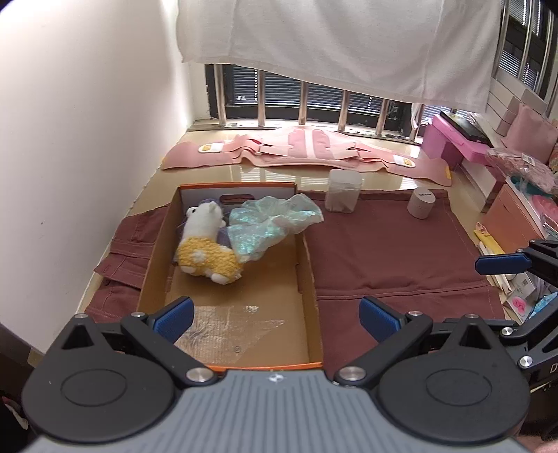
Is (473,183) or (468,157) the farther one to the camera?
(473,183)

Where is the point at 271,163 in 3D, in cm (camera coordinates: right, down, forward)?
(-1.4, -18.2, 64.8)

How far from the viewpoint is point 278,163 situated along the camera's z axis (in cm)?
64.5

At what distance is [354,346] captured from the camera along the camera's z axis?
0.334 metres

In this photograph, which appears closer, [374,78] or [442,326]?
[442,326]

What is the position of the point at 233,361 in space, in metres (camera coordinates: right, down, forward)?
(-0.059, 0.171, 0.319)

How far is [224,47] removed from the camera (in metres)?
0.532

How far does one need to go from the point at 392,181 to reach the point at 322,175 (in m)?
0.191

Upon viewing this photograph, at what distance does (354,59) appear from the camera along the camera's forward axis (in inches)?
22.58

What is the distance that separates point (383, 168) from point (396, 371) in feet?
2.272

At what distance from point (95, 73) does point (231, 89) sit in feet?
1.847

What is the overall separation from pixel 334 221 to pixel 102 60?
1.880ft

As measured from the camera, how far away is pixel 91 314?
0.338 meters

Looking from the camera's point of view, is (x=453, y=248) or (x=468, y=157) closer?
(x=453, y=248)

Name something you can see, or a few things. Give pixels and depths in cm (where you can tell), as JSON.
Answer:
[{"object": "clear jar", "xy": [344, 191]}, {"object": "pink garment", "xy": [307, 150], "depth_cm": 70.1}, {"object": "small white tub", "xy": [421, 203], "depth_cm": 49.9}, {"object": "white cloth", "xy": [331, 45], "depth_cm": 55.0}, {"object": "maroon cloth", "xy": [394, 258], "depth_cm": 44.4}, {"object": "open cardboard box", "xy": [307, 279], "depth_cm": 36.1}]

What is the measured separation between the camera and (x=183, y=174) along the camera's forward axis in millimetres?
631

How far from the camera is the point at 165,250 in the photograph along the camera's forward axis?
1.303 feet

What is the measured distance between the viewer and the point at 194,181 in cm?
61.1
